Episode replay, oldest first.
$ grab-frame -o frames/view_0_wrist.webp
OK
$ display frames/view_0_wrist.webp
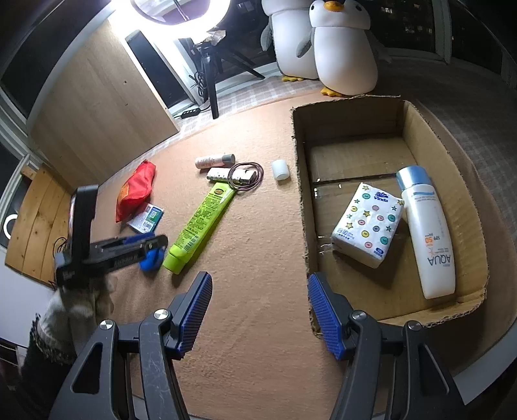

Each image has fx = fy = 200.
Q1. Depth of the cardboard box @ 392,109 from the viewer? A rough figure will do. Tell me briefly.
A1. The cardboard box @ 392,109 is at a depth of 20 cm.

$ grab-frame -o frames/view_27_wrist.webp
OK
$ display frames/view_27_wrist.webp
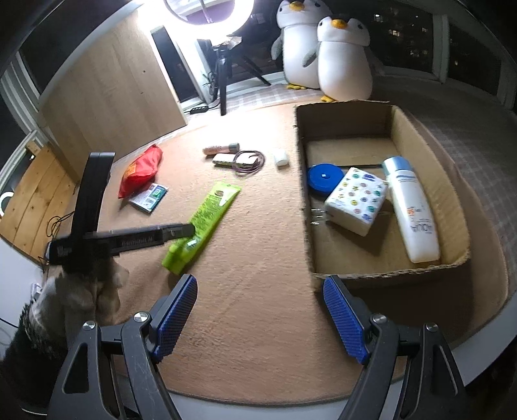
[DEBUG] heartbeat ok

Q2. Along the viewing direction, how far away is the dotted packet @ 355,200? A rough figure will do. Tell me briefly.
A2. The dotted packet @ 355,200 sits 19 cm from the camera.

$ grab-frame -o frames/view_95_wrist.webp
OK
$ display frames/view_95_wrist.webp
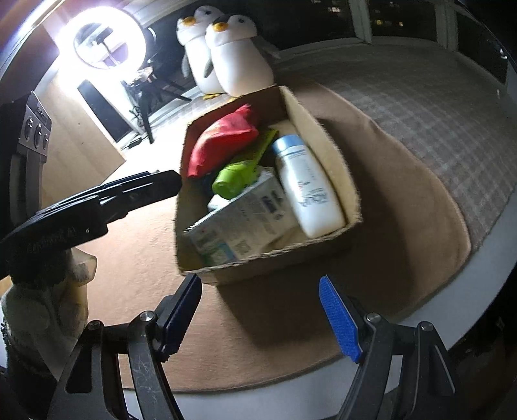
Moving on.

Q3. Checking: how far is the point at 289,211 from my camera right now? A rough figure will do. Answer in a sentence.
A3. Along the camera's viewing axis, the point at 289,211 is 20 cm out.

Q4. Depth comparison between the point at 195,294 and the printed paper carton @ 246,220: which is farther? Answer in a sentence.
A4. Depth comparison of the point at 195,294 and the printed paper carton @ 246,220: the farther is the printed paper carton @ 246,220.

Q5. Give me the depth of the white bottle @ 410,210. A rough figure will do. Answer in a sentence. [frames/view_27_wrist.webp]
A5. The distance between the lens and the white bottle @ 410,210 is 17 cm.

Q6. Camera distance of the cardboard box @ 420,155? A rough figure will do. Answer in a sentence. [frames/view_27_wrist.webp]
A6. The camera sees the cardboard box @ 420,155 at a depth of 19 cm.

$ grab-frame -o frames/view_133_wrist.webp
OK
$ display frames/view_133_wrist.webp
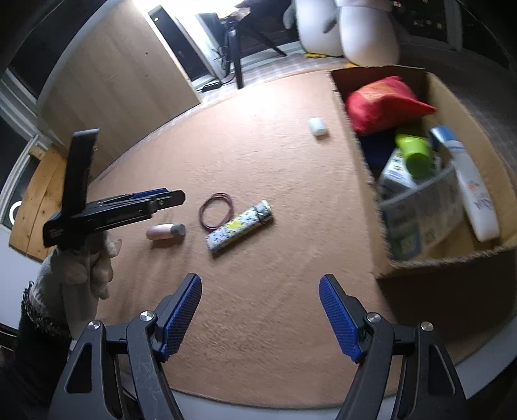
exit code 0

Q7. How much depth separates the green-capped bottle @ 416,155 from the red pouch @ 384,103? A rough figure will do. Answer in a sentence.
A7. The front-to-back separation from the green-capped bottle @ 416,155 back to the red pouch @ 384,103 is 2 cm.

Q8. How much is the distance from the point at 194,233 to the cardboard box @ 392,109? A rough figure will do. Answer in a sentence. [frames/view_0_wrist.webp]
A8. Taking depth into account, the point at 194,233 and the cardboard box @ 392,109 are 33 cm apart.

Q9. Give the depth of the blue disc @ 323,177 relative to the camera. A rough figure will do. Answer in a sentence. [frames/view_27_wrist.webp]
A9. The range from the camera to the blue disc @ 323,177 is 24 cm.

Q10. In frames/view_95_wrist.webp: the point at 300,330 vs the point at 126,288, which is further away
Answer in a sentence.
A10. For the point at 300,330 versus the point at 126,288, the deeper object is the point at 126,288.

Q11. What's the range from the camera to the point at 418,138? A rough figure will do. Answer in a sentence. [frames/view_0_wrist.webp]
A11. Relative to the camera, the point at 418,138 sits at a depth of 18 cm.

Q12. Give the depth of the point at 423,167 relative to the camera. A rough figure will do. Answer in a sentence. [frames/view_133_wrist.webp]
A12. The picture puts the point at 423,167 at a depth of 12 cm.

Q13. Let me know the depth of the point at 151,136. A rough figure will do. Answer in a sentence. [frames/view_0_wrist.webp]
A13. The point at 151,136 has a depth from the camera of 45 cm.

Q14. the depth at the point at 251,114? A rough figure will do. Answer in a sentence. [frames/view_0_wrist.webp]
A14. The picture puts the point at 251,114 at a depth of 36 cm.

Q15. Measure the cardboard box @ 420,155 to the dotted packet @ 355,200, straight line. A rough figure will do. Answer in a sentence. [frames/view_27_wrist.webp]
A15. Going straight from the cardboard box @ 420,155 to the dotted packet @ 355,200 covers 13 cm.

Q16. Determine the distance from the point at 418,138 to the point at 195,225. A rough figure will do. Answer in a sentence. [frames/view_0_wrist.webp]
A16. In the real scene, the point at 418,138 and the point at 195,225 are separated by 33 cm, point to point.

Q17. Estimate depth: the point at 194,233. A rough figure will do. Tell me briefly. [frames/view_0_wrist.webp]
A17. The point at 194,233 sits 26 cm from the camera.

